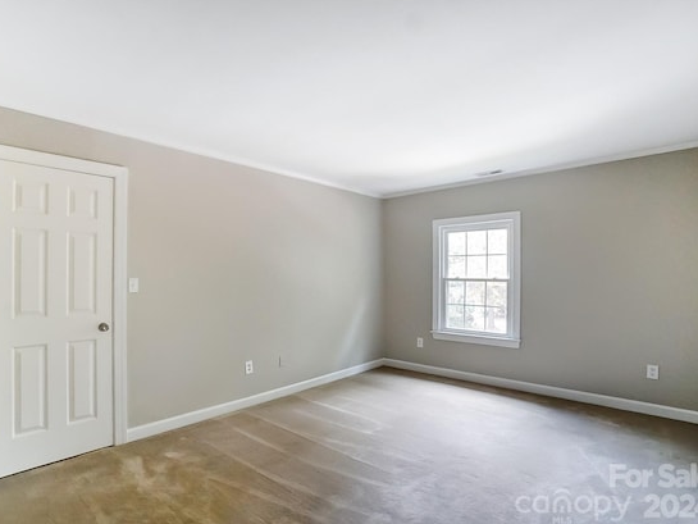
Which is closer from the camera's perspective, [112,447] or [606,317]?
[112,447]

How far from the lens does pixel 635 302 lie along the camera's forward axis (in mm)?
3848

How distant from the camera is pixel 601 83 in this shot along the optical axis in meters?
2.42

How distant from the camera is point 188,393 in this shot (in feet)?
11.2

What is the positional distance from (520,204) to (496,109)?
202 centimetres

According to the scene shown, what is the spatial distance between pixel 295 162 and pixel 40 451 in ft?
10.2

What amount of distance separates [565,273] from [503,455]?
2.15 meters

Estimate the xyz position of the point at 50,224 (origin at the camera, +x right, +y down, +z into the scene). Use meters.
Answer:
(-2.06, -0.26, 2.65)

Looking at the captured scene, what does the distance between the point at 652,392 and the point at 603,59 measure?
3126 millimetres

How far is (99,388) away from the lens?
9.42 feet

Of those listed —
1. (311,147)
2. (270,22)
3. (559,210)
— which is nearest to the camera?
(270,22)

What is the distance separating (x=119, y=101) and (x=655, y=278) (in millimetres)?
4626

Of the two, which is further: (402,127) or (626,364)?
(626,364)

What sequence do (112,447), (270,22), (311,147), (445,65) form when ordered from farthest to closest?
(311,147) → (112,447) → (445,65) → (270,22)

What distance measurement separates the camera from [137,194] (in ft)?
10.2

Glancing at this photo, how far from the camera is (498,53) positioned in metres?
2.05

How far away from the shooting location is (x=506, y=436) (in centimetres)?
324

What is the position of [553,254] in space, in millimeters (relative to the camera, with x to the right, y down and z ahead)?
(2152, -79, 4298)

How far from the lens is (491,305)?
4.80 m

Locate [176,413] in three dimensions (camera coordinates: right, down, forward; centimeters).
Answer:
(-147, 129, 331)

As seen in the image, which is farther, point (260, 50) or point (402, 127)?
point (402, 127)

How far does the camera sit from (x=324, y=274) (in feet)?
15.7

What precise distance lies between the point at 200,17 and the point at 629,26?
1931 mm
